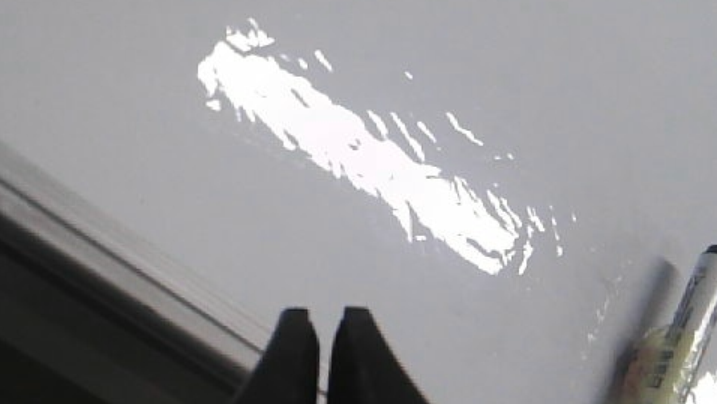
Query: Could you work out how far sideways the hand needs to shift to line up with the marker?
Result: Right: 5.7 inches
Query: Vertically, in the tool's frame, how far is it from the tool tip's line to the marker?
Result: Down: 5.0 inches
